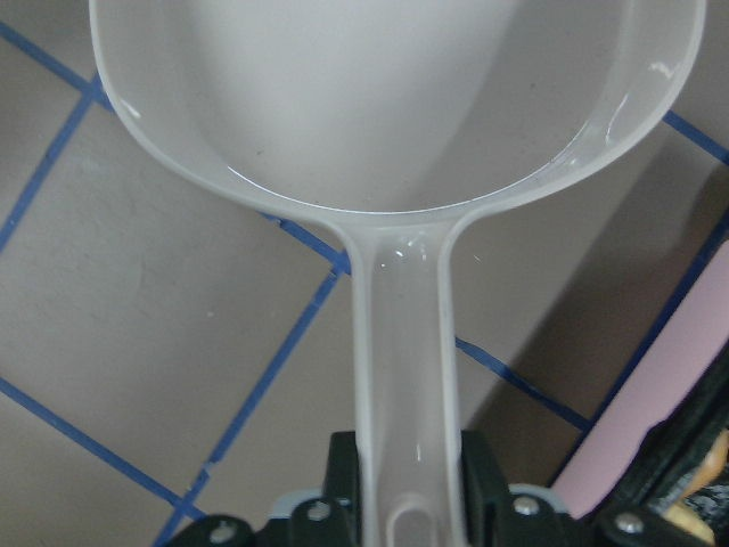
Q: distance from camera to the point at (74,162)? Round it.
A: Around 0.42m.
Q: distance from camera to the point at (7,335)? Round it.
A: Around 0.44m.
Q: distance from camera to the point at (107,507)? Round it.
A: Around 0.44m.
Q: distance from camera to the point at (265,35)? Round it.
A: Around 0.22m.
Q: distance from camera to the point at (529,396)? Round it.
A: Around 0.41m.
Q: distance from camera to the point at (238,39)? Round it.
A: Around 0.22m.
